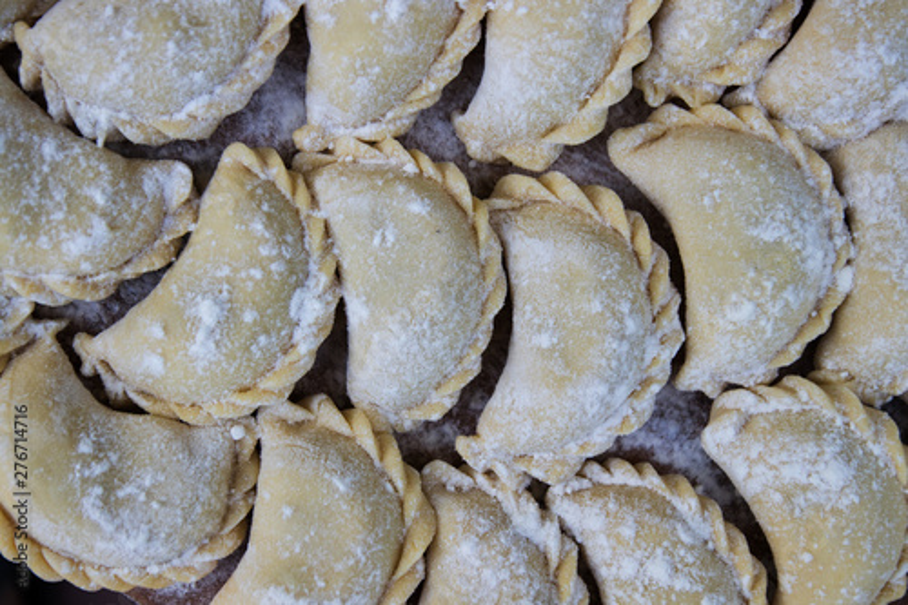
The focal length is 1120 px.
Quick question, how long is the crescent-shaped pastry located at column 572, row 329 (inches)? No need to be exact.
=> 3
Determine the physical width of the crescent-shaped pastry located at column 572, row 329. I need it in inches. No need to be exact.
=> 2
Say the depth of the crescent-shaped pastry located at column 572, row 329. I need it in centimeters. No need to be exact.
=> 29
